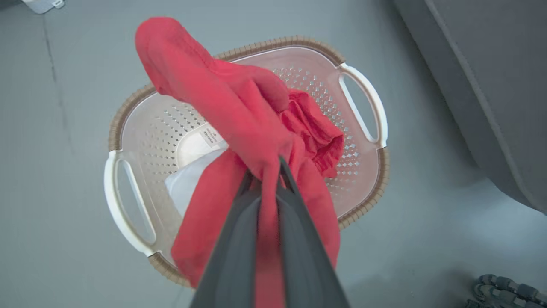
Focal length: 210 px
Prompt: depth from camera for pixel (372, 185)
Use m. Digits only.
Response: 0.243

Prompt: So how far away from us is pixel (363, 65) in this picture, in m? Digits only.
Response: 0.425

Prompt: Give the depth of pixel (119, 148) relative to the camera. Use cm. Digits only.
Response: 22.3

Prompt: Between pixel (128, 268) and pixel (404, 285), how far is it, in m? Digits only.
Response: 0.491

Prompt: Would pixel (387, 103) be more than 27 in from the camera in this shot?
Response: No.

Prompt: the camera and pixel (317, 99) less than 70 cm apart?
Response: Yes.

